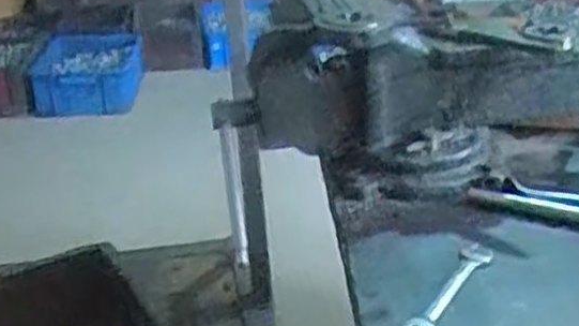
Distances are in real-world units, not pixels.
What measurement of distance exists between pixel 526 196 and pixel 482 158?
84 millimetres

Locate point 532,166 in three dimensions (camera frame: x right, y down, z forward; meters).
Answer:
(0.278, 0.004, 0.949)

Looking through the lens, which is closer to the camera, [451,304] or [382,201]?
[451,304]

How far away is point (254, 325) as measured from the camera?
4.758 ft

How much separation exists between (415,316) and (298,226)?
2.279 feet

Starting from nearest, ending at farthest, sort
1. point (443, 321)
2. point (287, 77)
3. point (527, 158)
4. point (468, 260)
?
point (443, 321)
point (468, 260)
point (287, 77)
point (527, 158)

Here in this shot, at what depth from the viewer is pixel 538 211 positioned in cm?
81.6

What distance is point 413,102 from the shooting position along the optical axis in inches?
35.02

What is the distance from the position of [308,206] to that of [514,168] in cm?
46.2

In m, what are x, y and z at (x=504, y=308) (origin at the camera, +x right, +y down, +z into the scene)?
(0.178, 0.120, 0.692)

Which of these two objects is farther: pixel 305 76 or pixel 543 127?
pixel 543 127

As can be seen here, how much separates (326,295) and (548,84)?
1.989ft

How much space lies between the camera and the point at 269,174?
1.308m

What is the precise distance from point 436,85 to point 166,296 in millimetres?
834

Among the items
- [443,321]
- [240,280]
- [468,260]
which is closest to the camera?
[443,321]

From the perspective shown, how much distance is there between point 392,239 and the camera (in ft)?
2.643

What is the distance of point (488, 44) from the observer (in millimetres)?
857

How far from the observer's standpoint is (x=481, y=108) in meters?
0.901

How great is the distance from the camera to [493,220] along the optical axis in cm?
80.6

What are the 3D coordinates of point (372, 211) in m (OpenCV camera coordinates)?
(0.086, 0.050, 0.865)

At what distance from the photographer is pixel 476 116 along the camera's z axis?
0.904m

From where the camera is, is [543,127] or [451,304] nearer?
[451,304]

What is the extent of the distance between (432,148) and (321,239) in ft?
1.626
